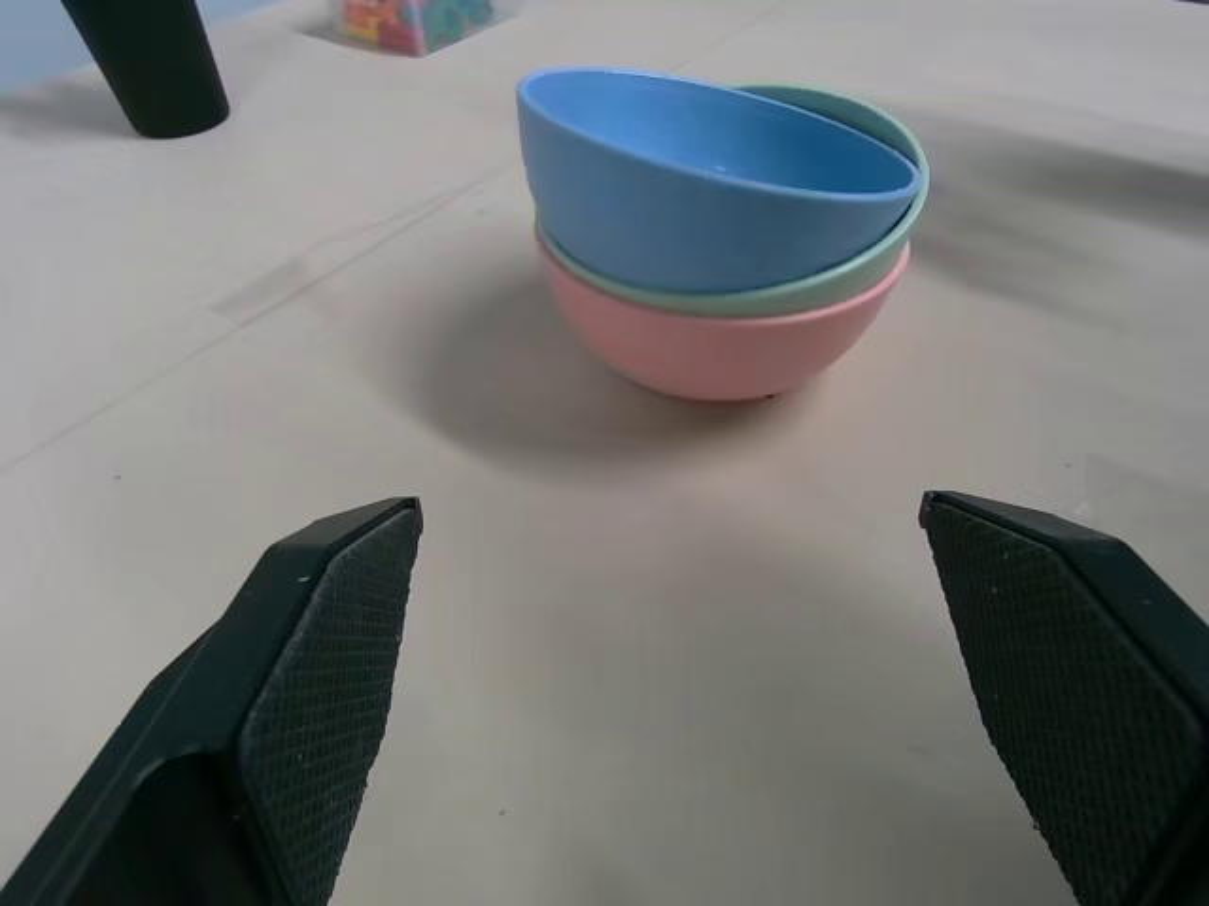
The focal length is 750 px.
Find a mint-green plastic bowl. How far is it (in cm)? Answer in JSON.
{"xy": [862, 272], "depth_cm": 22.6}
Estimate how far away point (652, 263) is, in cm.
22.3
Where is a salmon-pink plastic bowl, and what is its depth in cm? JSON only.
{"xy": [720, 359], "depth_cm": 24.3}
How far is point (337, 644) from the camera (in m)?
0.073
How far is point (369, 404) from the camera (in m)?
0.302
